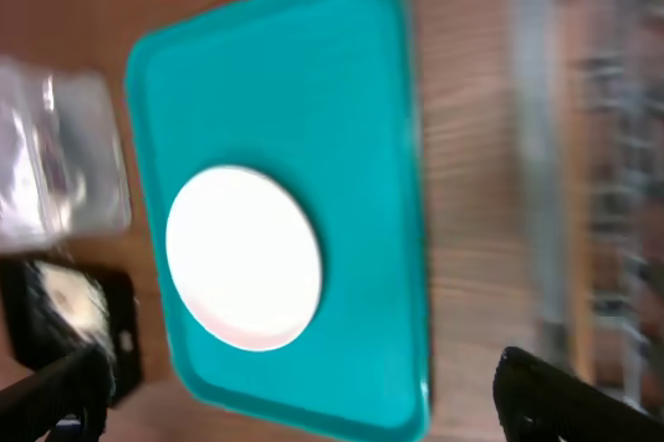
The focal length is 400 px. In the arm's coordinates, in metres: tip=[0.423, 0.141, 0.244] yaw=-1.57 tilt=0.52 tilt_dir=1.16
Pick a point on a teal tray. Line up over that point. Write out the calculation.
Teal tray: at (270, 85)
Going straight down, the gripper lands at: (452, 200)
Offset right in the picture: about -0.165 m
Offset up in the picture: about 0.092 m
Picture right, in the arm's axes = (cos(yaw), sin(yaw)) = (cos(-1.57), sin(-1.57)) = (0.001, -1.000)
Picture up, in the arm's axes = (-sin(yaw), cos(yaw)) = (1.000, 0.001)
Move = offset right * picture right + offset up * picture up = -0.165 * (0.001, -1.000) + 0.092 * (1.000, 0.001) = (0.092, 0.165) m
Target = tip + move = (0.423, 0.141) + (0.092, 0.165) = (0.515, 0.306) m
Distance to move = sqrt(0.092^2 + 0.165^2) = 0.189 m
Already lined up (within 0.02 m)? 0.189 >= 0.02, so no
